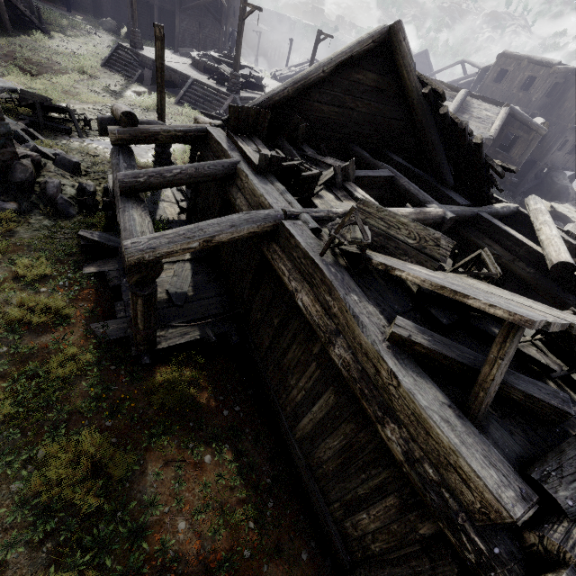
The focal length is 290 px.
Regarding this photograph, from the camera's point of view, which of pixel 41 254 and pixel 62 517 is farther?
pixel 41 254

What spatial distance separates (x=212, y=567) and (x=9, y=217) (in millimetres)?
9177

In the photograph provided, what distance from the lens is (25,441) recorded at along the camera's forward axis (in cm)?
429

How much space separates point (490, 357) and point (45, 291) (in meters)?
8.02

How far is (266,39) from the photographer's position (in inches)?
2736

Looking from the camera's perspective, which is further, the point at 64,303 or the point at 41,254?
the point at 41,254

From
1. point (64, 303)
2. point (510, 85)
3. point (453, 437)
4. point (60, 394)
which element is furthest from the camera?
point (510, 85)

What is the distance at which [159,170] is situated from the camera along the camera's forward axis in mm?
5730

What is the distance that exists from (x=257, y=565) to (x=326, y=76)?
10672mm

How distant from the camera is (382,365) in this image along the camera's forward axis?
3.29 metres

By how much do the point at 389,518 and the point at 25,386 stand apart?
5828 mm

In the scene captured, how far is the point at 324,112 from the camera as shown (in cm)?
892

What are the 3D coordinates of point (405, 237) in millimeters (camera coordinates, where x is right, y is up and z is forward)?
(1921, 832, 4711)

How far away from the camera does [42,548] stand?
3596 mm

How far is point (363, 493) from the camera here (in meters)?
3.79

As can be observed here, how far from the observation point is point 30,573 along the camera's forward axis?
11.2ft

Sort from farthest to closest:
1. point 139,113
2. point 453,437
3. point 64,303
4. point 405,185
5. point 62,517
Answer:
point 139,113 → point 405,185 → point 64,303 → point 62,517 → point 453,437

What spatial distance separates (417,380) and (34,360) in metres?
6.23

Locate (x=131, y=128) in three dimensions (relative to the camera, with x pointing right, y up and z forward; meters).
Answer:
(-3.71, 3.80, 6.84)

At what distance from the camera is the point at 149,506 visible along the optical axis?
13.9 ft

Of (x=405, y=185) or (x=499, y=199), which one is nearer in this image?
(x=405, y=185)

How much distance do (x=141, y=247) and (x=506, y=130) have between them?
2094 cm

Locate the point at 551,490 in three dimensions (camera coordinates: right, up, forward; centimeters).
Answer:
(224, -172, 245)
